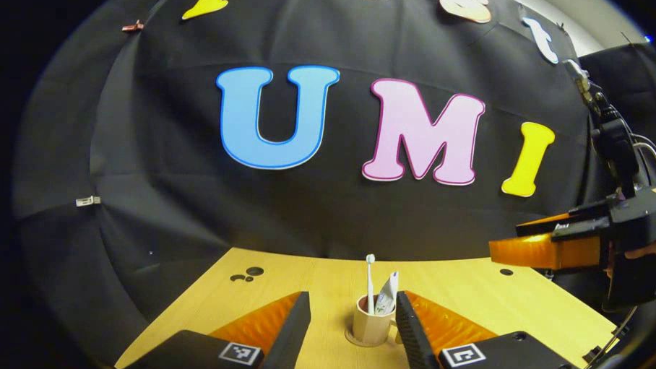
Q: ok so the point at (x=209, y=204) and the round coaster at (x=352, y=340), which one is further away from the camera in this shot
(A) the point at (x=209, y=204) (B) the round coaster at (x=352, y=340)
A: A
Q: If I'm looking through this camera, how far away is the point at (x=320, y=26)?
(A) 51.8 cm (B) 12.0 cm (C) 25.0 cm (D) 5.8 cm
A: A
Q: Camera-to-point at (x=395, y=139) range?
(A) 117.9 cm (B) 59.4 cm (C) 29.9 cm (D) 15.1 cm
A: B
Q: distance from camera to the white toothpaste tube at (x=387, y=293)?
(A) 80.2 cm (B) 8.0 cm (C) 17.2 cm (D) 37.2 cm
A: D
Q: Work out how far the white toothpaste tube at (x=387, y=293) is from the round coaster at (x=352, y=340).
(A) 9.9 cm (B) 14.8 cm
A: B
Q: Find out if the point at (x=326, y=173) is farther than 36 cm from the camera
(A) Yes (B) No
A: A
